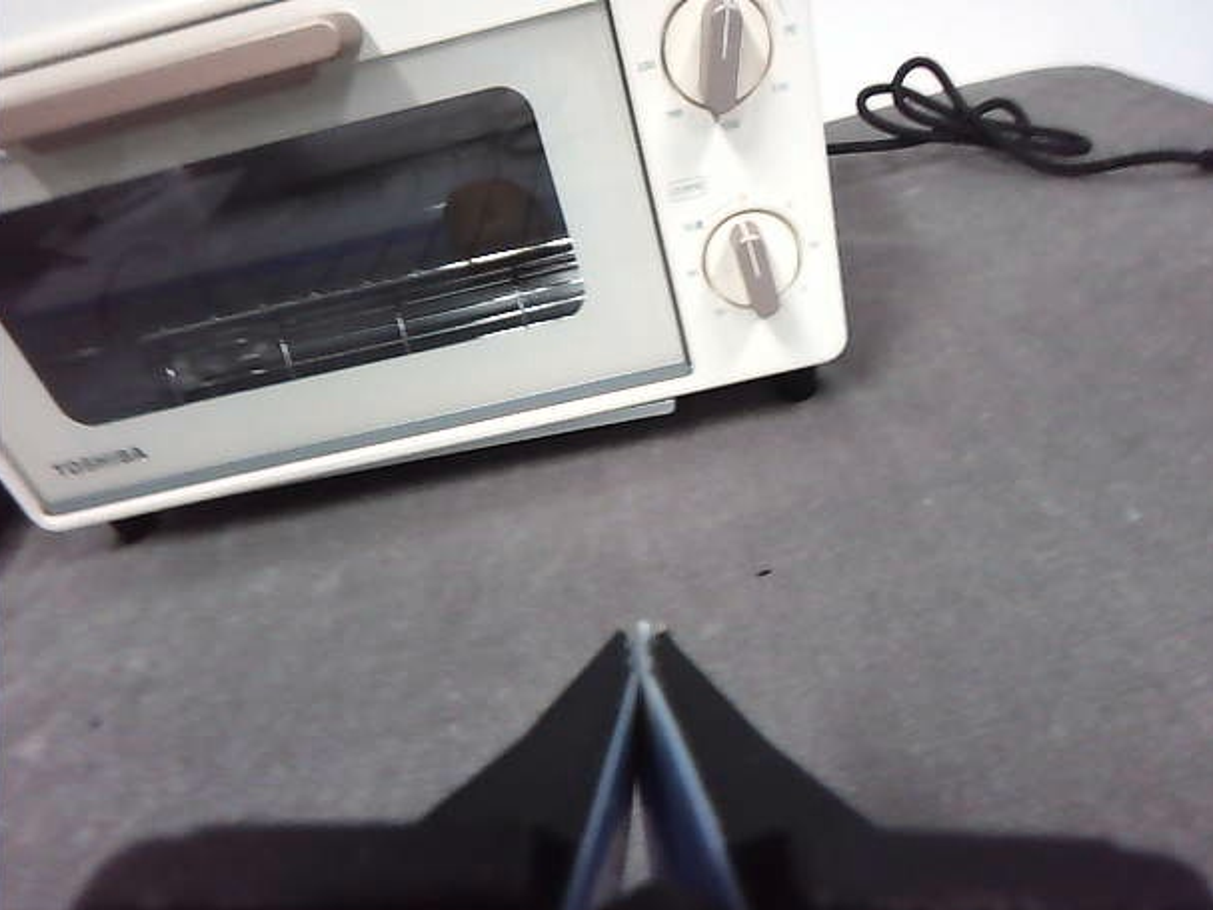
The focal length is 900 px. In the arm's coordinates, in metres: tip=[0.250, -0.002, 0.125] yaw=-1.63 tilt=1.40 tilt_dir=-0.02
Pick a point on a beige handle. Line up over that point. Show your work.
Beige handle: at (206, 59)
Going straight down, the gripper lands: below the picture
Error right in the picture ≈ -0.119 m
Error up in the picture ≈ 0.198 m
Picture right, in the arm's axes = (cos(yaw), sin(yaw)) = (cos(-1.63), sin(-1.63)) = (-0.059, -0.998)
Picture up, in the arm's axes = (-sin(yaw), cos(yaw)) = (0.998, -0.059)
Move = error right * picture right + error up * picture up = -0.119 * (-0.059, -0.998) + 0.198 * (0.998, -0.059) = (0.205, 0.107) m
Goal = tip + move = (0.250, -0.002) + (0.205, 0.107) = (0.455, 0.105) m
Distance to move = sqrt(0.205^2 + 0.107^2) = 0.231 m
Lined up before the move (within 0.02 m)? 0.231 >= 0.02, so no
